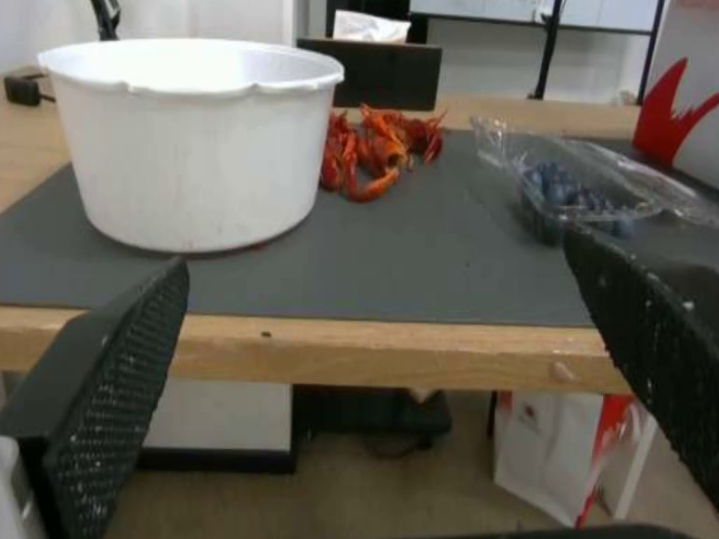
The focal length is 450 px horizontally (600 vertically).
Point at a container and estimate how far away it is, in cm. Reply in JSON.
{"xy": [195, 135], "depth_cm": 27.6}
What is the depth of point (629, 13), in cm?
249.1
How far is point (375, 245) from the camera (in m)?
0.345
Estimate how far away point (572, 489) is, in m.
1.056
